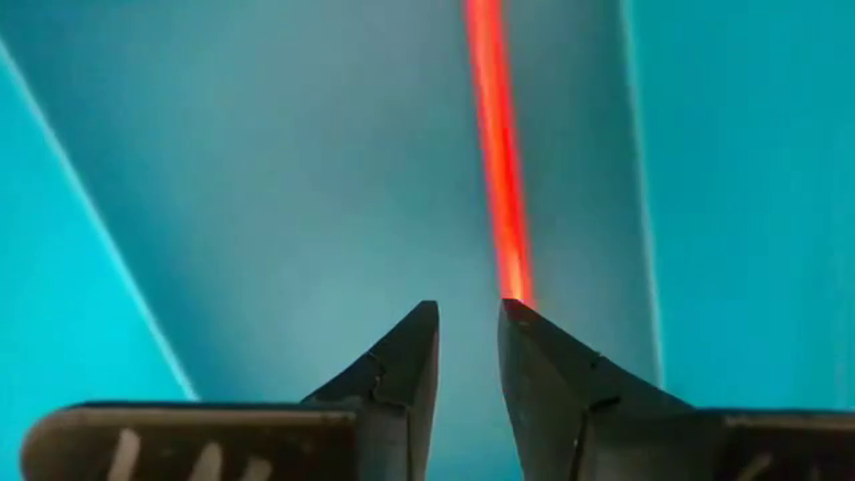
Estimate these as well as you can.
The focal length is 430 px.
gap fingertips the red pencil @ <497, 147> - 4.8 cm.
